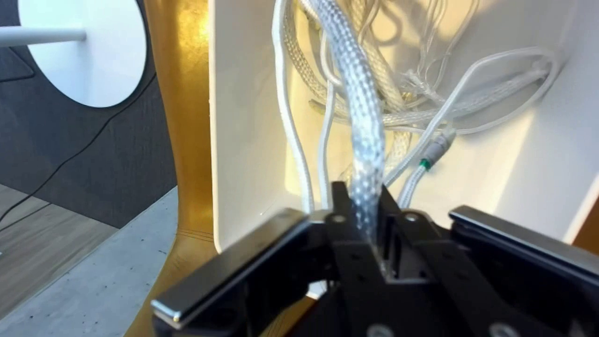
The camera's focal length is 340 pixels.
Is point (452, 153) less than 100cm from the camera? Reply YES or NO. YES
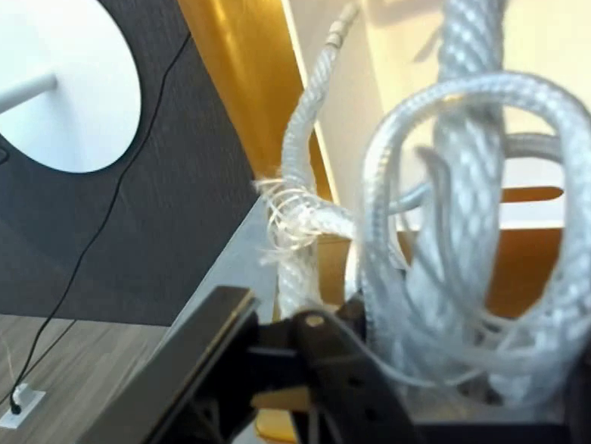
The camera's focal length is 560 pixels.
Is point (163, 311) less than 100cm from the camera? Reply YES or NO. NO
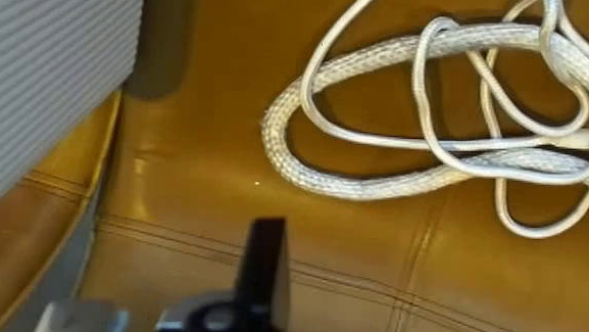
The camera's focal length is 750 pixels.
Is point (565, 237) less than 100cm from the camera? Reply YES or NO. YES
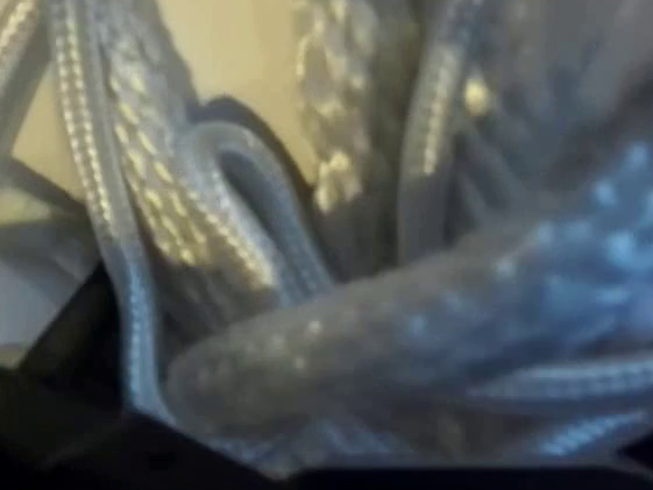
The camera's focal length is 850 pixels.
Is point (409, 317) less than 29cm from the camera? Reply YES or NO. YES
